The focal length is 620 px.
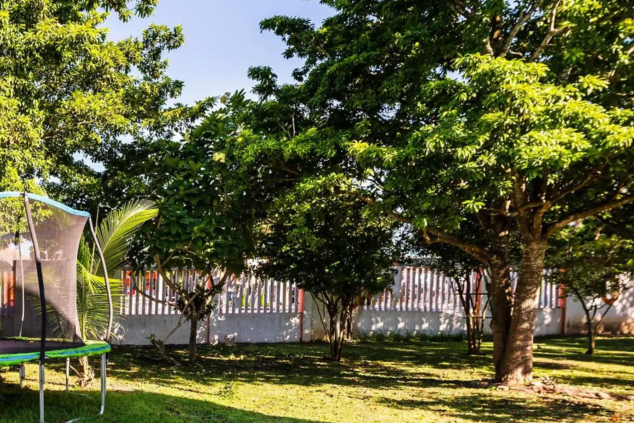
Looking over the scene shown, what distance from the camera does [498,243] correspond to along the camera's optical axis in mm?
8851

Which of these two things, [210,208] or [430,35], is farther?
[210,208]

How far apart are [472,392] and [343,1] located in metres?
5.25

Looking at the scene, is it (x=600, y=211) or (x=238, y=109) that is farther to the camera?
(x=238, y=109)

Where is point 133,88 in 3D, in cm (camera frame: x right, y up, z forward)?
(-296, 199, 976)

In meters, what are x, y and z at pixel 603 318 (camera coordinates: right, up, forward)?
(6.74, -2.52, 15.85)

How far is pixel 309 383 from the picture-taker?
868cm

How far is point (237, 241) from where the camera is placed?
28.4 ft

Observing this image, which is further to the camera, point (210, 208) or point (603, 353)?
point (603, 353)

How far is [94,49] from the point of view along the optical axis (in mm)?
8585

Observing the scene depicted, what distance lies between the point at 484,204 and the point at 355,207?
104 inches

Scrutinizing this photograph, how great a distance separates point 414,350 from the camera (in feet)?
44.0

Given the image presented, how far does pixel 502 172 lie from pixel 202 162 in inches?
165

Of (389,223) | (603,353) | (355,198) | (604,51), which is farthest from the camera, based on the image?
(603,353)

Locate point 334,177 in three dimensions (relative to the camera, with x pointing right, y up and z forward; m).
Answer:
(0.20, 0.40, 7.35)

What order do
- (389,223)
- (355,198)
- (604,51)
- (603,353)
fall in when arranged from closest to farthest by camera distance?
(604,51), (355,198), (389,223), (603,353)

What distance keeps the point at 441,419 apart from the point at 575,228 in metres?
4.41

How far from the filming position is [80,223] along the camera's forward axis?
6407 millimetres

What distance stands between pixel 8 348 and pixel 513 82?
546 centimetres

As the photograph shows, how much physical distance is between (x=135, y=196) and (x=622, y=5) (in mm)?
6539

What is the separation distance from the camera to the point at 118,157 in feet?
32.2

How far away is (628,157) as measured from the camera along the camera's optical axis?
21.4 feet

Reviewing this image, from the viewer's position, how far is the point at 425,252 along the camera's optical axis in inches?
472
